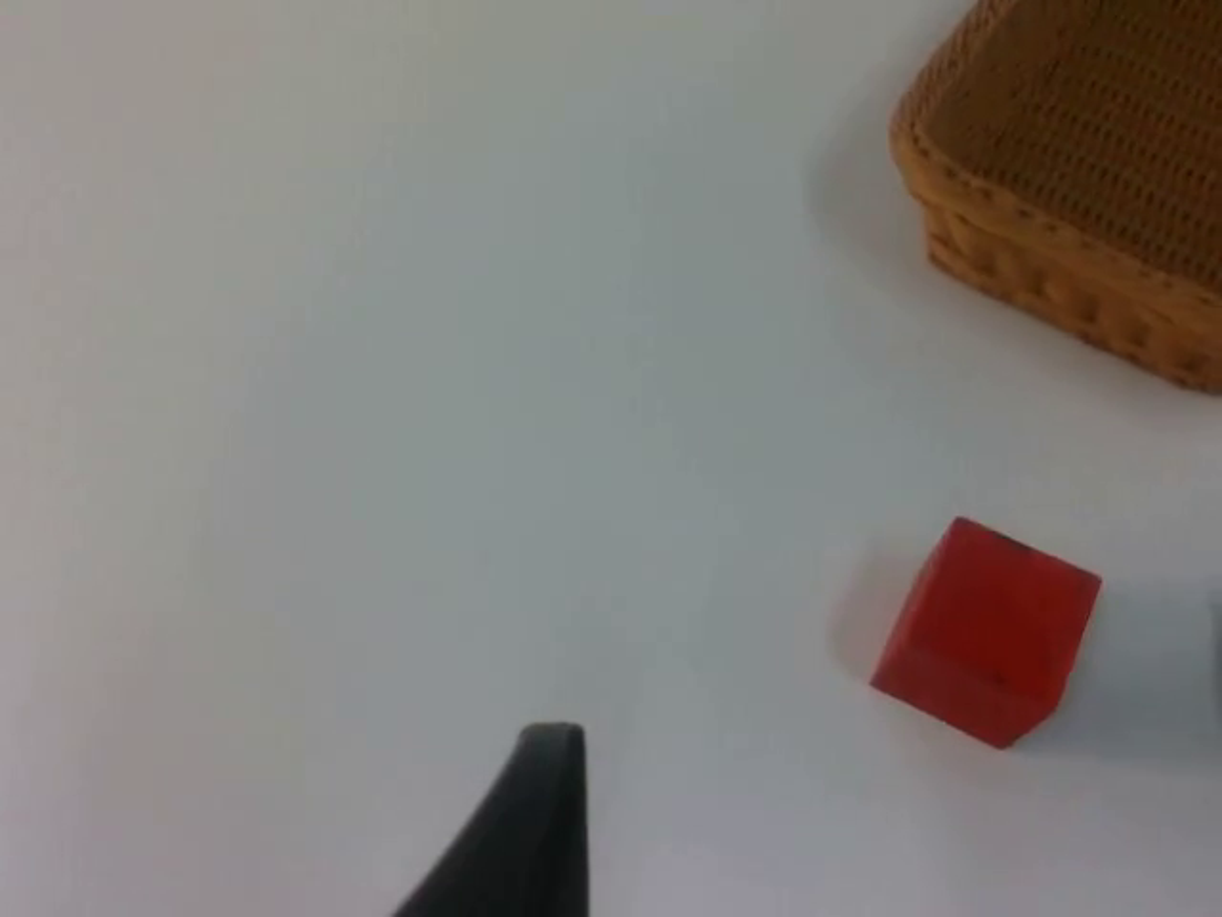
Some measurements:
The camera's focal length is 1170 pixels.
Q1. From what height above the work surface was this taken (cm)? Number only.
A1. 38.7

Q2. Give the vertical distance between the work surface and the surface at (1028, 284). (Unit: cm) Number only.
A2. 2.5

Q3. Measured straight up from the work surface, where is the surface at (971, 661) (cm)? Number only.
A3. 4.8

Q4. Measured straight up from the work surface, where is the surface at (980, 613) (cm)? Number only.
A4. 4.9

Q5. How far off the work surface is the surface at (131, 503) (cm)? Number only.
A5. 0.0

